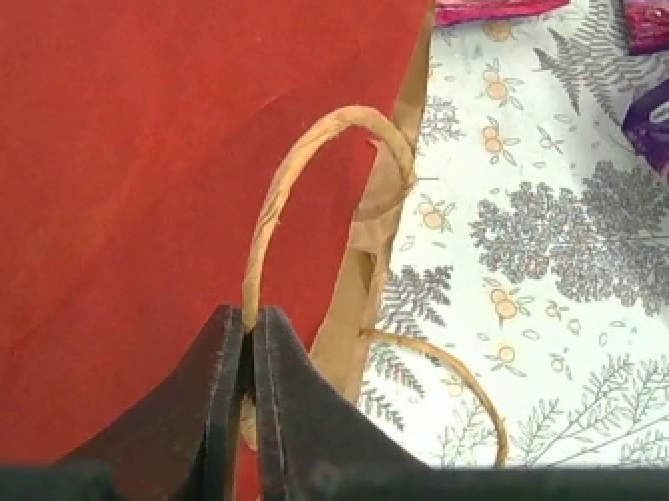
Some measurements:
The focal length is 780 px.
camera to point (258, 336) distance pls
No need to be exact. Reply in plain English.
The distance between the lens and point (258, 336) is 5 in.

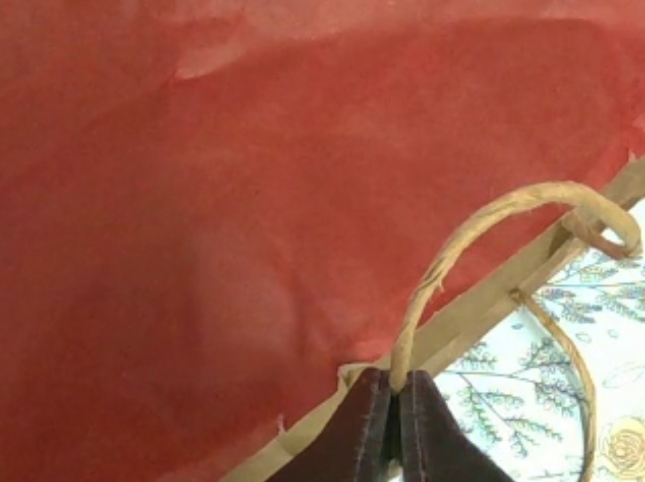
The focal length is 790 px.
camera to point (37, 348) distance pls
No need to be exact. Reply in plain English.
The distance between the lens and point (37, 348) is 7 in.

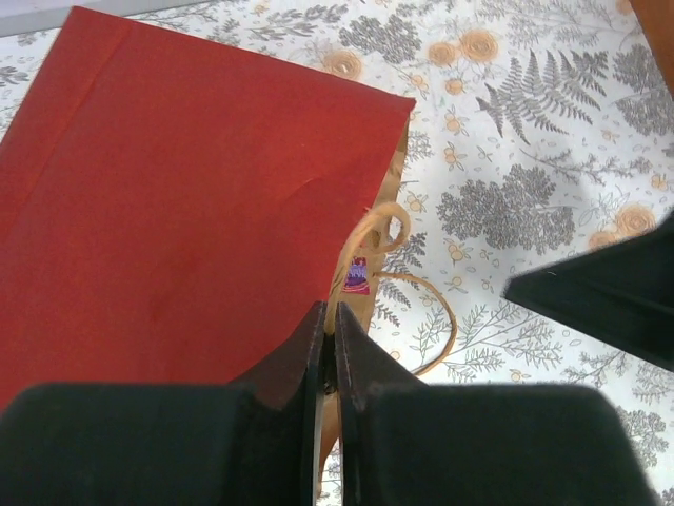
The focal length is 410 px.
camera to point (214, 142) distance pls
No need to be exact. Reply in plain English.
The distance between the lens and point (214, 142) is 9 in.

